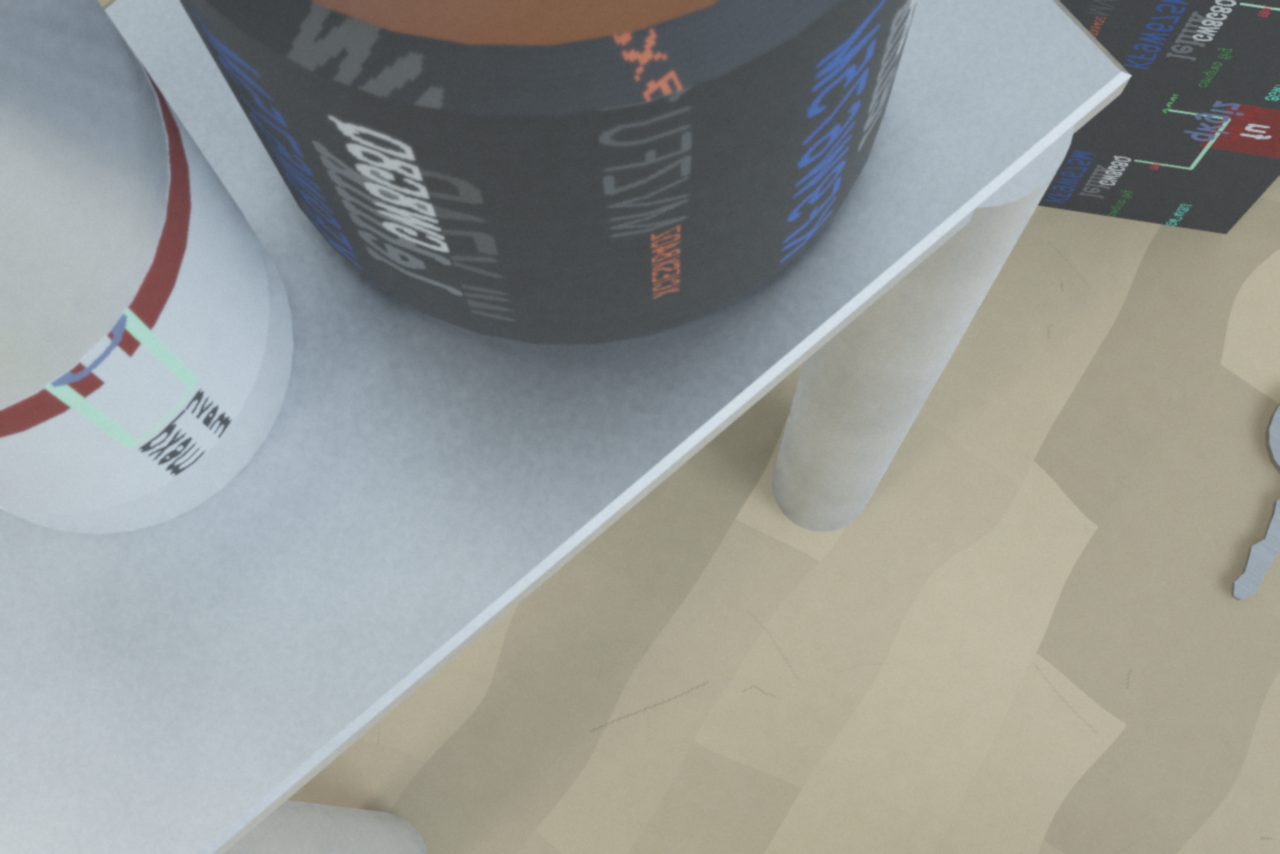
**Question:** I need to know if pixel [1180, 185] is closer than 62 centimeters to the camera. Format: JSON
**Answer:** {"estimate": true}

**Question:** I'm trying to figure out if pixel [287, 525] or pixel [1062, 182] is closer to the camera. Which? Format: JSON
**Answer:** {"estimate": "pixel [287, 525]"}

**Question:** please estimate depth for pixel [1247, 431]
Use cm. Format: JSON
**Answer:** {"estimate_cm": 49.6}

